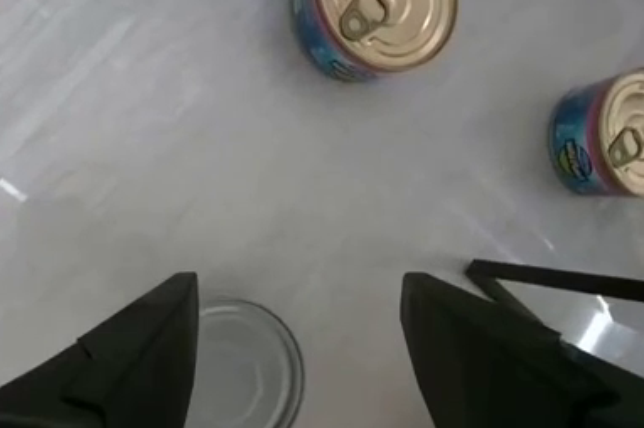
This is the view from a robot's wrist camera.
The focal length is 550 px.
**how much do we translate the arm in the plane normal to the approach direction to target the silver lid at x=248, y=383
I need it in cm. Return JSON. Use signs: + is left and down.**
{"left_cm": 1, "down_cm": 12}

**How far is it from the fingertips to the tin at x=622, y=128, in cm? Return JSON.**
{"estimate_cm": 34}

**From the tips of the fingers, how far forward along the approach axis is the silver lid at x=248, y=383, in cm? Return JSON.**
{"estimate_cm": 13}

